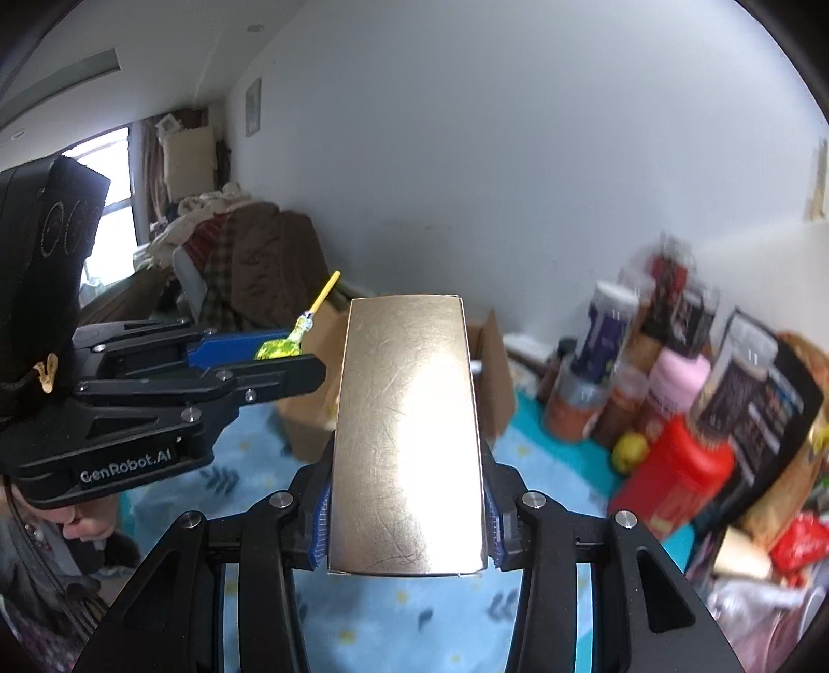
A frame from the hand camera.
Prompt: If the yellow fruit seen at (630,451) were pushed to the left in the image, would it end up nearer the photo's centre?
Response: yes

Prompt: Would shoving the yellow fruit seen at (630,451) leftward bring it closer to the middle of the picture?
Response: yes

